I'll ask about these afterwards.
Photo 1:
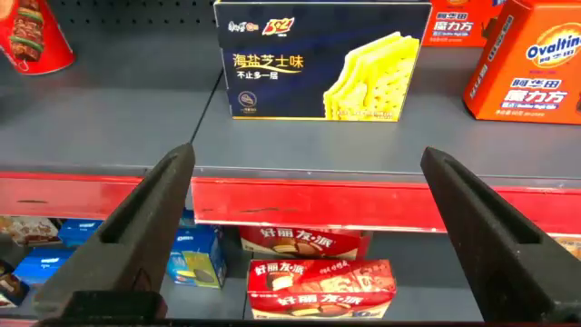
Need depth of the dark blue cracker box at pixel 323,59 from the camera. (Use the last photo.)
25.5 centimeters.
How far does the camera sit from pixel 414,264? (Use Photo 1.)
61.8 centimeters.
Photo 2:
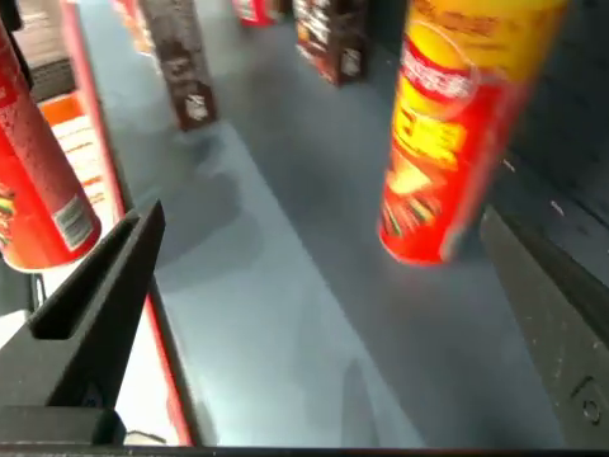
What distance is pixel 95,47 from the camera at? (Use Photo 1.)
42.9 centimeters.
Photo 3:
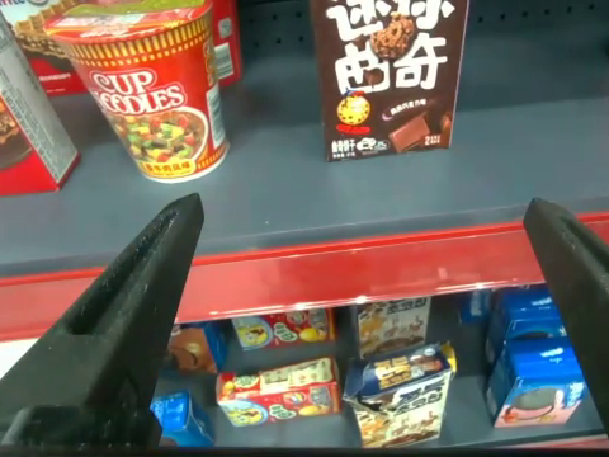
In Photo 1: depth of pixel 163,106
32.2 centimeters.
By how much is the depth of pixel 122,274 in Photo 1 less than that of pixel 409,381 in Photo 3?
37.3 centimeters.
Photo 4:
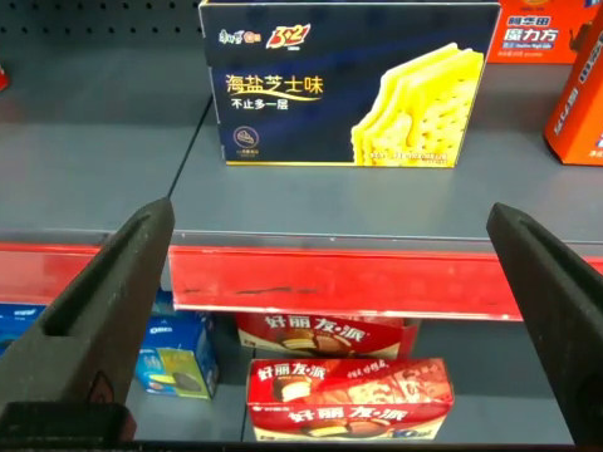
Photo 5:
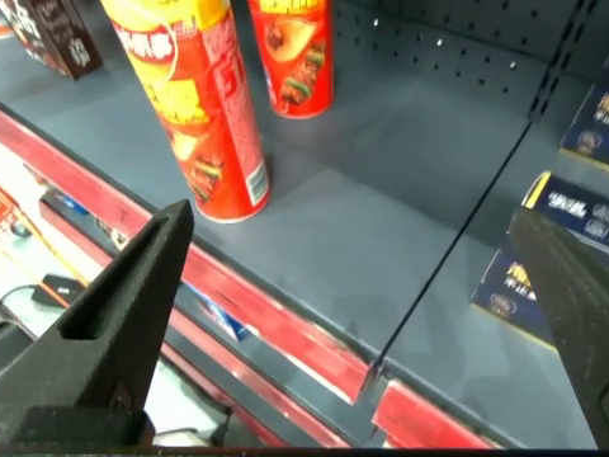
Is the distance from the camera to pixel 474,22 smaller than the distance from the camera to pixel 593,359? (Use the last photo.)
No.
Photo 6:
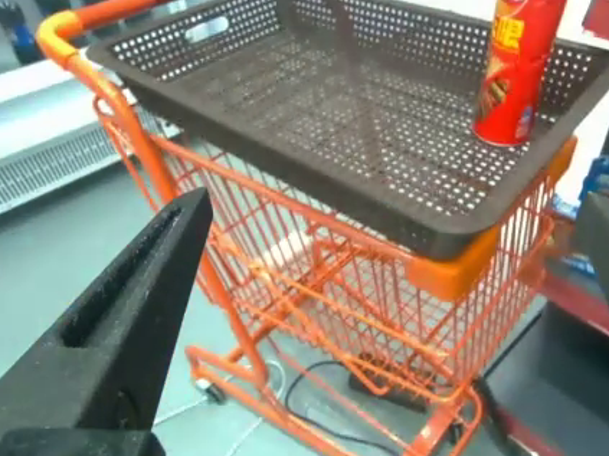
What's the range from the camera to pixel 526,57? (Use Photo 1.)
24.9 centimeters.
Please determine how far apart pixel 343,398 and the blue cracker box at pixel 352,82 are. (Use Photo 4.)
38.2 centimeters.
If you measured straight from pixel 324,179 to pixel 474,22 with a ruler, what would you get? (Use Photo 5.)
21.2 centimeters.
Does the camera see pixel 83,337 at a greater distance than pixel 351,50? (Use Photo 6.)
No.
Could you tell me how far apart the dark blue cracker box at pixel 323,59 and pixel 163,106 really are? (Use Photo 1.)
18.1 centimeters.
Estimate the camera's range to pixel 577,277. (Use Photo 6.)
72.6 centimeters.
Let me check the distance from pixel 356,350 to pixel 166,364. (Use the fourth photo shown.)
25.8 centimeters.
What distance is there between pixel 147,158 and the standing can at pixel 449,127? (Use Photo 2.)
31.8 centimeters.
